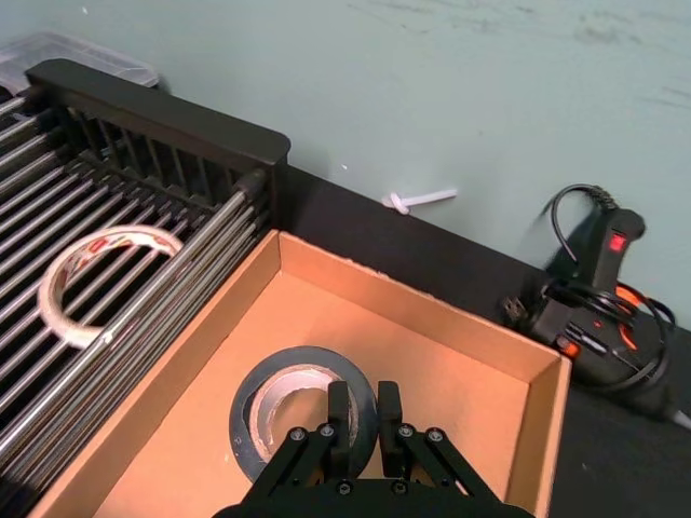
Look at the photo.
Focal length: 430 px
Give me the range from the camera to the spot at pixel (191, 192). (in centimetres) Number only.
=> 33.3
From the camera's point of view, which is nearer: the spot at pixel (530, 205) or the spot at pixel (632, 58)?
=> spot at pixel (632, 58)
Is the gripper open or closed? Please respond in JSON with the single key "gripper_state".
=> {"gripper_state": "open"}
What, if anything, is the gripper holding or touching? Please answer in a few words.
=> The grey roll of tape
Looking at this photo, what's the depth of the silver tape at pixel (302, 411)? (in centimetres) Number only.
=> 25.3
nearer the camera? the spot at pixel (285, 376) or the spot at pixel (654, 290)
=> spot at pixel (285, 376)
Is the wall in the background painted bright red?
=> No, the wall in the background is a pale blue-green colour.
